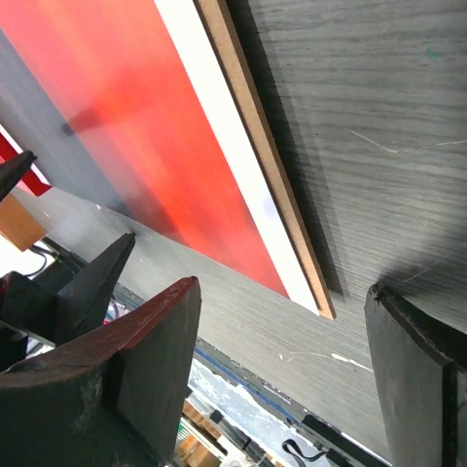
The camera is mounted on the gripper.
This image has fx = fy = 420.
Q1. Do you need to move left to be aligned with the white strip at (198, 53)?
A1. Yes

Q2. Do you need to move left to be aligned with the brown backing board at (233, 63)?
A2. Yes

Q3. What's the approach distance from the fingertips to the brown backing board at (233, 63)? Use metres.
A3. 0.017 metres

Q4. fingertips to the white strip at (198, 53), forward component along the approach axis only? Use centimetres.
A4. 2.3 centimetres

